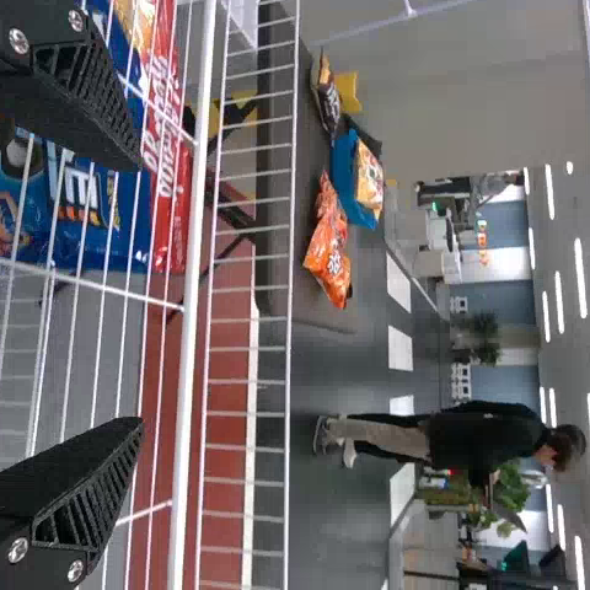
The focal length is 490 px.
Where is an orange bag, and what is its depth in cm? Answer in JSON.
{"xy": [327, 261], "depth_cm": 123.0}
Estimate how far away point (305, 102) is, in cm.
128.9
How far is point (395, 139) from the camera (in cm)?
186.5
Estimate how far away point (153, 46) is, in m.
0.419
